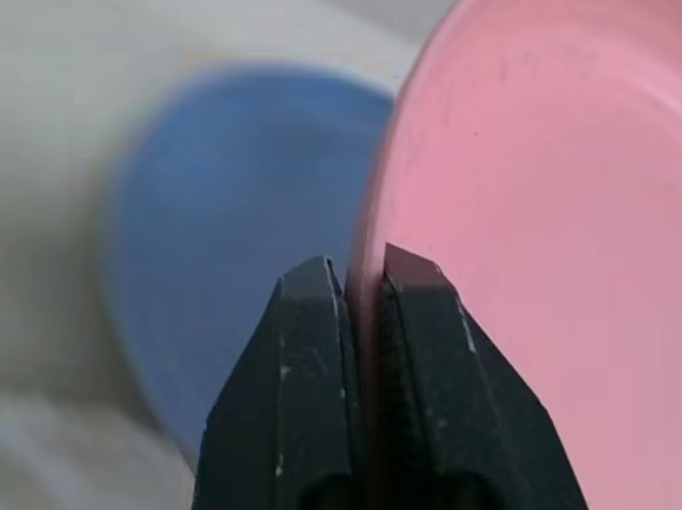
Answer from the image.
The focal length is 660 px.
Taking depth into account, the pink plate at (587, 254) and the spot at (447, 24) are 6.3 cm apart.
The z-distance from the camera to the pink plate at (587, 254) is 15.2 cm.
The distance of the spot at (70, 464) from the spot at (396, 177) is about 12.2 cm.
